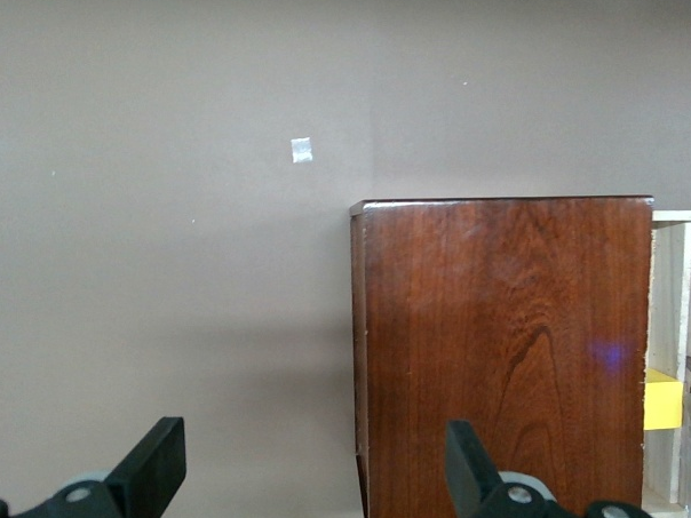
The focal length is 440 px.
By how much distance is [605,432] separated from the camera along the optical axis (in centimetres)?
40.1

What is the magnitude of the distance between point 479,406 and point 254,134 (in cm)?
40.9

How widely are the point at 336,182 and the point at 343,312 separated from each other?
0.171 m

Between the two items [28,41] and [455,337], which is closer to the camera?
[455,337]

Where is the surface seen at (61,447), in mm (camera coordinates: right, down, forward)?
(-377, 251, 580)

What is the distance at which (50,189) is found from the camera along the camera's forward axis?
55.2 centimetres

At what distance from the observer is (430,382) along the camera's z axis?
1.267ft

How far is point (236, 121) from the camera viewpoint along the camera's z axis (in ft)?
1.832

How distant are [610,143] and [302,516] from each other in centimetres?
65.9

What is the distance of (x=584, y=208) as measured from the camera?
38.2 centimetres

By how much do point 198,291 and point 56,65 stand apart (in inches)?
12.80

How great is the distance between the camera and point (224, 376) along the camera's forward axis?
585 millimetres

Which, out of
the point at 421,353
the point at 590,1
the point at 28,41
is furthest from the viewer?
the point at 590,1

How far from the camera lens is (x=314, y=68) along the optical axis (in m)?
0.558

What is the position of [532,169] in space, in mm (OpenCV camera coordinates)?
(248, -118, 588)

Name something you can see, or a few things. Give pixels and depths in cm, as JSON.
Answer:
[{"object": "box", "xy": [501, 350], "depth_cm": 38.8}]

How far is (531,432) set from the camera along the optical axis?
0.396m

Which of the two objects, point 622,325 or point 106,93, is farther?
point 106,93
